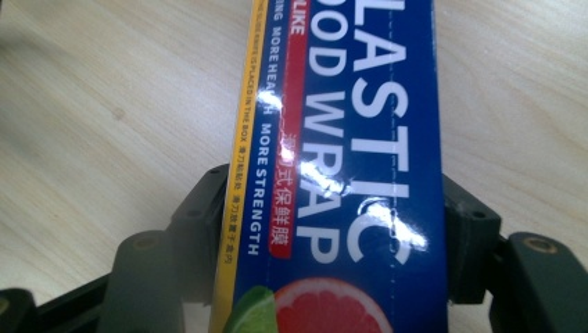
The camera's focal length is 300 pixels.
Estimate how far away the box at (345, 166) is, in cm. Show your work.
Actual size ≈ 4.2 cm
Edges: (230, 166), (440, 166)
Apparent size = 440 - 230 = 210 px
Distance = focal length · actual size / apparent size = 300 · 4.2 / 210 = 6.0 cm
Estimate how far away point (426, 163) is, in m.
0.060
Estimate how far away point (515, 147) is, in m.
0.125
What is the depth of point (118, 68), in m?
0.143
